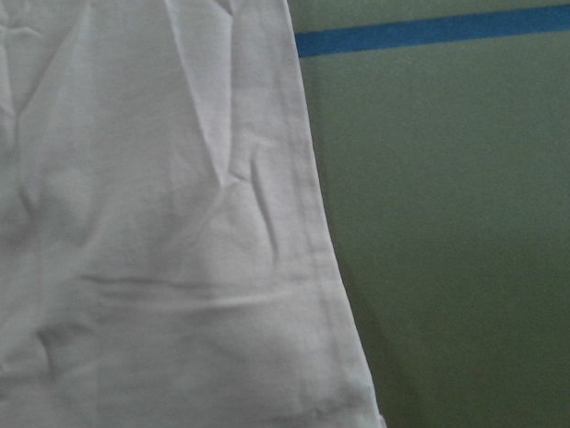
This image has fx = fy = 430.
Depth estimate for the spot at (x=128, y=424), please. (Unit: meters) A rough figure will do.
0.16

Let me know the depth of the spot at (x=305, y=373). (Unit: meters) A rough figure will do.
0.15

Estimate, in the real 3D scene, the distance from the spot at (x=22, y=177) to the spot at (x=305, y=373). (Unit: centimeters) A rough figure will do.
13

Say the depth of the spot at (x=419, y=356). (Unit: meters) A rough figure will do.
0.15

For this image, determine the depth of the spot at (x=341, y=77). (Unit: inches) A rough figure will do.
6

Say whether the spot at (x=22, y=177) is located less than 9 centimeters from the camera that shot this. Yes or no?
No.

